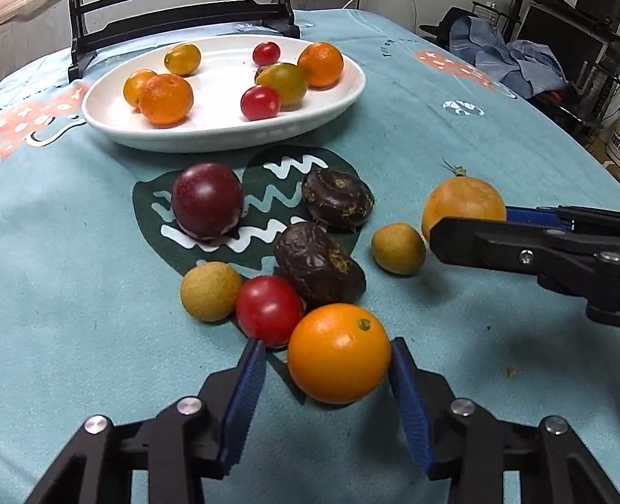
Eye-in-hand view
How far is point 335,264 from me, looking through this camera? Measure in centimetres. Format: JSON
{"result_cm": 12.4}

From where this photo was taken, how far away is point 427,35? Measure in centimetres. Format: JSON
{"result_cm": 116.1}

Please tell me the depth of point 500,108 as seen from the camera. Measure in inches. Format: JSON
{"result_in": 13.3}

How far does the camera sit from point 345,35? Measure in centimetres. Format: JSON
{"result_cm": 45.7}

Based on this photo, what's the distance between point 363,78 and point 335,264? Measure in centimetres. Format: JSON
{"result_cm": 20.3}

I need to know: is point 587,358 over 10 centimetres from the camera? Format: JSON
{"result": true}

